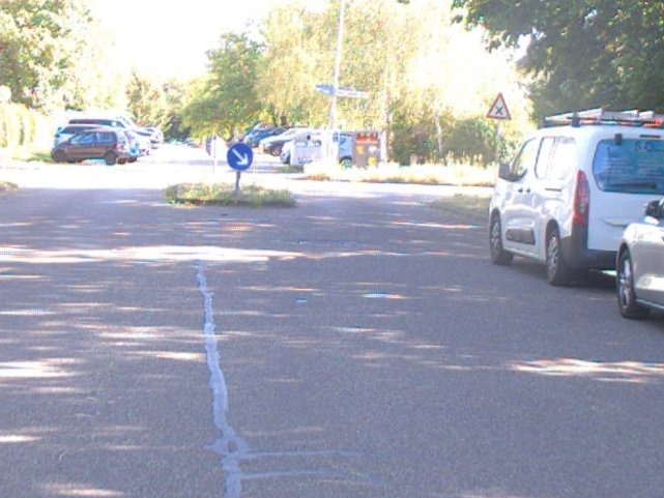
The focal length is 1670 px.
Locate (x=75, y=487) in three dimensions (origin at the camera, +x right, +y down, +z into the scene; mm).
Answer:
(-1128, 992, 7400)

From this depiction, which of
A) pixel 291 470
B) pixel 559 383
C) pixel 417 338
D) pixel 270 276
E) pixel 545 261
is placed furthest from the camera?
pixel 545 261

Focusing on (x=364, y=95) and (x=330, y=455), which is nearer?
(x=330, y=455)

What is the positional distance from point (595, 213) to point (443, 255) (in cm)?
507

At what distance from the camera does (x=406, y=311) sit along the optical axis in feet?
50.0

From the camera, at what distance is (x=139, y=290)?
55.2 feet

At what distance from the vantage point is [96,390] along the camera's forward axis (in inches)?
402

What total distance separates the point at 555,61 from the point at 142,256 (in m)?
12.0

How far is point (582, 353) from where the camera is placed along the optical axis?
12.7m

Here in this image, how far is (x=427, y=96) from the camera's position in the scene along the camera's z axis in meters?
68.3

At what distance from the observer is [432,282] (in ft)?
60.9

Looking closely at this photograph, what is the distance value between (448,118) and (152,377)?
2363 inches

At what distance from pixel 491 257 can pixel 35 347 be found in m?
11.7

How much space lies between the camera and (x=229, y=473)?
25.6 feet

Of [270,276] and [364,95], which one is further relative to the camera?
[364,95]

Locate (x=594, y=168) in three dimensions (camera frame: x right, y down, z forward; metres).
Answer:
(2.88, -0.85, 18.44)

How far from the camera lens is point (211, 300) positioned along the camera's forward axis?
15915 mm

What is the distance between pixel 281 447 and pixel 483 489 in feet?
4.49

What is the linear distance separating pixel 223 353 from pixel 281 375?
1248 millimetres

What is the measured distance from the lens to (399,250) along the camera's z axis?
944 inches

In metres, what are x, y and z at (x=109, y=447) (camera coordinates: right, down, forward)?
(-1.10, 0.93, 8.33)

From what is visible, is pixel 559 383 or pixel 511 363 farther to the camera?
pixel 511 363

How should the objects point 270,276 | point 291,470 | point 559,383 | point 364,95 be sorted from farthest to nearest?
point 364,95 → point 270,276 → point 559,383 → point 291,470
